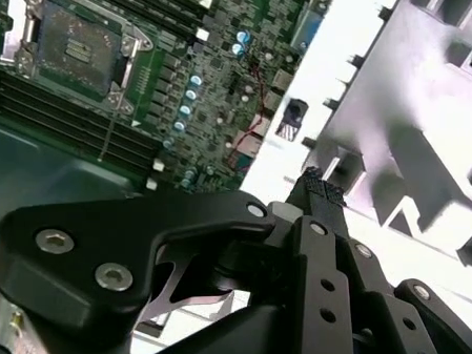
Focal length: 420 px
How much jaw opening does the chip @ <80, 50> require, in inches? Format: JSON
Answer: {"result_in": 2.3}
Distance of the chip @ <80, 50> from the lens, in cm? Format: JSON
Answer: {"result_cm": 32.1}
